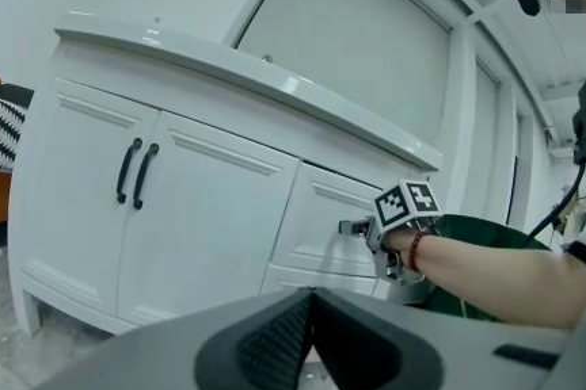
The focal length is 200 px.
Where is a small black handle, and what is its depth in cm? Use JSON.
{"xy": [155, 148], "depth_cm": 31.8}
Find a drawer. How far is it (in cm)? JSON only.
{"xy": [323, 199], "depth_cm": 44.0}
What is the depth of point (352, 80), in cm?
118.6
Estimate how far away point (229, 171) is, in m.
0.371
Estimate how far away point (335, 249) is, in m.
0.459
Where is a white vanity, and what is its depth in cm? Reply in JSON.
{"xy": [248, 163], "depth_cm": 38.2}
